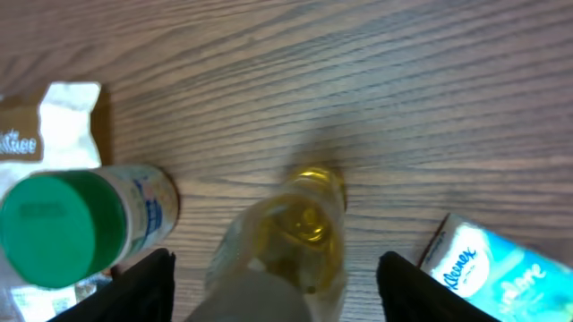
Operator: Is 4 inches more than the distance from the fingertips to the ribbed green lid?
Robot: No.
